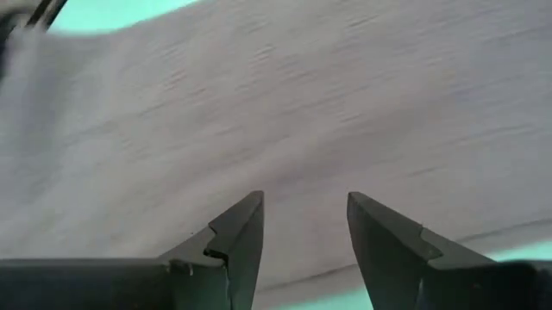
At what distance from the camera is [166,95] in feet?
0.787

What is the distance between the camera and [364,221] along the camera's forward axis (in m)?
0.088

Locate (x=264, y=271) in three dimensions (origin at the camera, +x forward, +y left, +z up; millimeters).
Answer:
(175, 7, -73)

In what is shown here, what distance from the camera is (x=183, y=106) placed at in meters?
0.233

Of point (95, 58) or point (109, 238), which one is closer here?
point (109, 238)

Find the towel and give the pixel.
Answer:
(301,102)

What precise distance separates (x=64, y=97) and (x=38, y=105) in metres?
0.023

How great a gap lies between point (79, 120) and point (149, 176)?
0.097 metres

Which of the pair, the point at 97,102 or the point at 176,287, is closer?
the point at 176,287

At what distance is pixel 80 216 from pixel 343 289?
19.3cm

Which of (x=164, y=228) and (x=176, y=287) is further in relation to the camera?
(x=164, y=228)

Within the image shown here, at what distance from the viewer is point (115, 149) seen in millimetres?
227

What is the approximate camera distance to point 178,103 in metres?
0.234

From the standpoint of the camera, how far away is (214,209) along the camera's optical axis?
19.6 cm

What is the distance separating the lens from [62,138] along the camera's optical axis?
0.240 meters

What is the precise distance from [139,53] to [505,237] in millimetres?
318

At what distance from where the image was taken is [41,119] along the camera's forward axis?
25.0cm

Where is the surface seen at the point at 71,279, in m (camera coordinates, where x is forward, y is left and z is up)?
(0.034, 0.025, -0.015)
